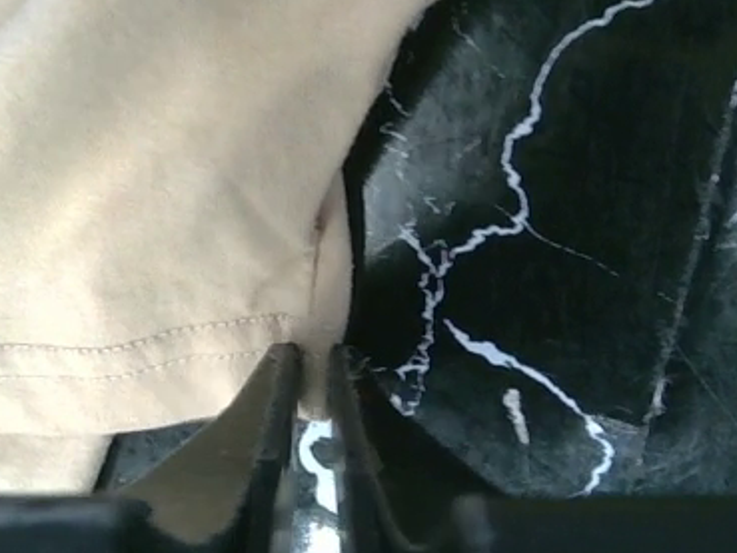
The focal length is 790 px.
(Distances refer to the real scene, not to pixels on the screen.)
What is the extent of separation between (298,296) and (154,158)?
3.6 cm

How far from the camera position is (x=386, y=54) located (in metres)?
0.121

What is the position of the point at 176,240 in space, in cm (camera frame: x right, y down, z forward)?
(-3.5, -0.6, 13.9)

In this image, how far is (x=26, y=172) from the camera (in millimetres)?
134

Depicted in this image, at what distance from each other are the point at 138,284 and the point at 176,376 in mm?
21

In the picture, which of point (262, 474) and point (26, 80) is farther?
point (26, 80)

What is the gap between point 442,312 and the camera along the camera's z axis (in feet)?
0.468

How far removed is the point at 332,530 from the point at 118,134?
0.093m

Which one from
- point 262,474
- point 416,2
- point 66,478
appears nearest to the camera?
point 262,474

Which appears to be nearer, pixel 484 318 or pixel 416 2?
pixel 416 2

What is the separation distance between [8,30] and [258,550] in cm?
9.5

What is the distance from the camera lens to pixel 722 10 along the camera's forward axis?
4.46 inches

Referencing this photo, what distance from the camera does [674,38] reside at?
0.116 meters

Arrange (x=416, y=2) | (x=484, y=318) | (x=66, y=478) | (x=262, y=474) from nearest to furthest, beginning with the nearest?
1. (x=262, y=474)
2. (x=416, y=2)
3. (x=484, y=318)
4. (x=66, y=478)

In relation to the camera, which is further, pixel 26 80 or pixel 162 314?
pixel 162 314

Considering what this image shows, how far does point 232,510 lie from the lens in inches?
2.93

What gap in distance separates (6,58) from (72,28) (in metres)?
0.014

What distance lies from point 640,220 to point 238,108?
0.067 m

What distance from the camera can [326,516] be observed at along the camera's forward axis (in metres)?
0.167

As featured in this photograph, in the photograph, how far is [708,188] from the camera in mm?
122

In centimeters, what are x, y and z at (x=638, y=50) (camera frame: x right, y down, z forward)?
(4.0, -3.4, 11.8)

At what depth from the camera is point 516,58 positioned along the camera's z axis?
124 millimetres

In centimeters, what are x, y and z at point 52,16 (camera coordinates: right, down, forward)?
(-5.1, -4.2, 12.1)
